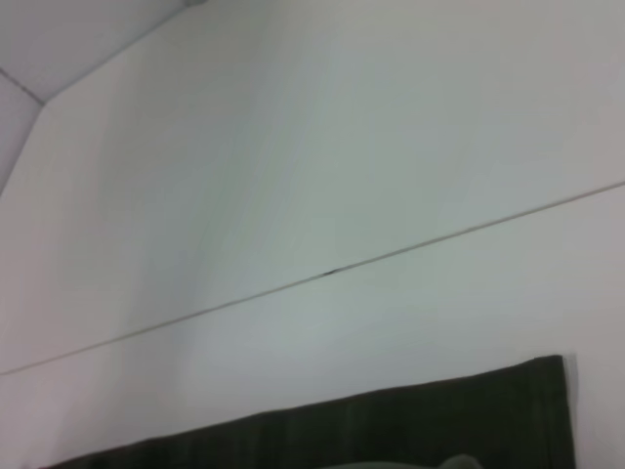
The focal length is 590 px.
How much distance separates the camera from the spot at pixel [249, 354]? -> 463 mm
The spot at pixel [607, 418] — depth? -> 291 mm
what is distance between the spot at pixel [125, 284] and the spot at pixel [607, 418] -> 486 mm
